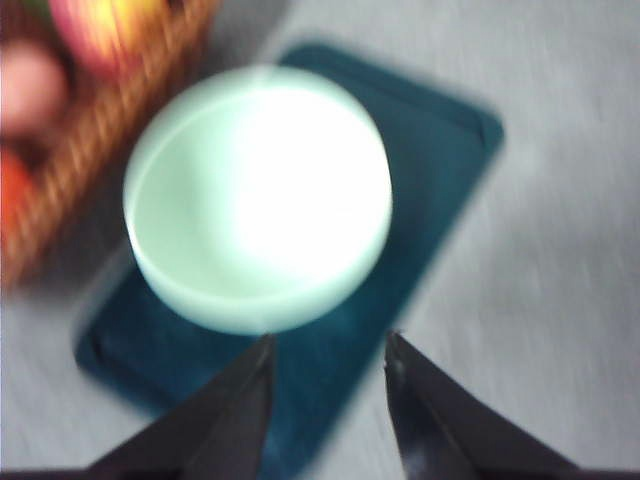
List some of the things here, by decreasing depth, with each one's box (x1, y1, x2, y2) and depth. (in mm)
1. dark teal tray: [77, 45, 502, 479], 279 mm
2. light green bowl: [124, 67, 392, 334], 265 mm
3. red yellow apple: [49, 0, 169, 79], 264 mm
4. red tomato: [0, 147, 33, 237], 261 mm
5. brown wicker basket: [0, 0, 221, 287], 231 mm

